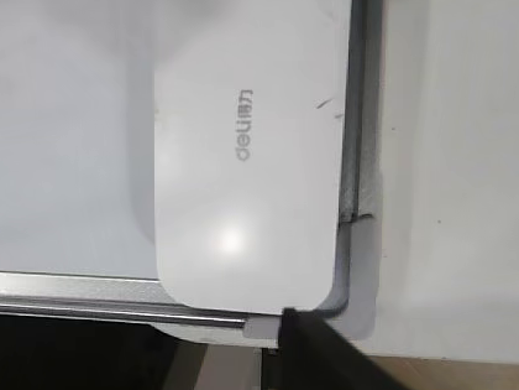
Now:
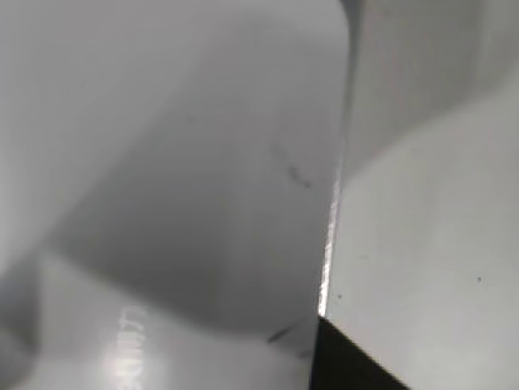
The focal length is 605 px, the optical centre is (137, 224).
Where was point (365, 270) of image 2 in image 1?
[410, 111]
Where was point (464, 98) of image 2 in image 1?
out of view
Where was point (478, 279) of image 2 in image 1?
[494, 113]
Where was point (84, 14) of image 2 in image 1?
out of view
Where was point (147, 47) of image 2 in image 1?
out of view
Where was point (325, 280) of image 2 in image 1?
[381, 121]
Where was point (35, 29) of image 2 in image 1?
out of view
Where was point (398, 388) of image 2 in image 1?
on the gripper
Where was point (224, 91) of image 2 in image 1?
out of view
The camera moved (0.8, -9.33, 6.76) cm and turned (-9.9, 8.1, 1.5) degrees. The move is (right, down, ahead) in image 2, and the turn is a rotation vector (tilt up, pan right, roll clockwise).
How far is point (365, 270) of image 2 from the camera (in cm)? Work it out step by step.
Match in image 1: (410, 111)
Lens distortion: small
Corrected for the turn = (410, 111) rotated by (9.9, -8.1, -1.5) degrees = (319, 1)
Disparity in y = 1 − 270 = -269 px
Pixels from centre = 1 − 224 = -223 px
Depth = (focal length × move down − pixels from centre × move ahead) ÷ disparity = (605 × (-9.33) − (-223) × 6.76) ÷ (-269) = (-5644.65 − (-1507.48)) ÷ (-269) = -4137.17 ÷ (-269) = 15.4 cm
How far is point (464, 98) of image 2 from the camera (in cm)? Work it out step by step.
Match in image 1: out of view, so can't triangulate
Depth by eye ≈ 13.5 cm
